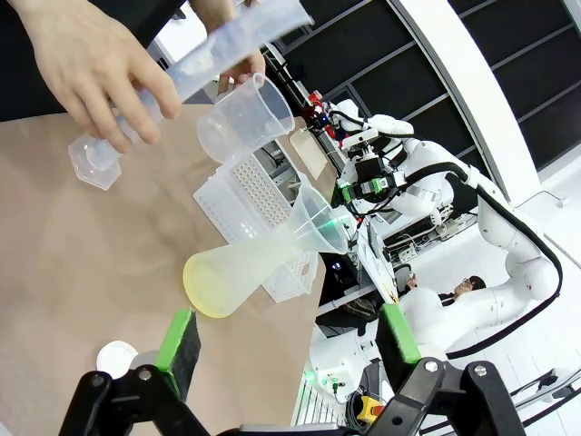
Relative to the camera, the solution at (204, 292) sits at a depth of 0.430 metres.
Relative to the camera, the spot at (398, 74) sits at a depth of 3.820 metres.
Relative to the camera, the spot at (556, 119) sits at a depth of 3.411 metres.
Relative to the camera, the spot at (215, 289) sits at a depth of 0.429 metres.
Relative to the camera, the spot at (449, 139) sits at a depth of 4.001 metres.
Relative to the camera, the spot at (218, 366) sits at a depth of 0.410 metres.
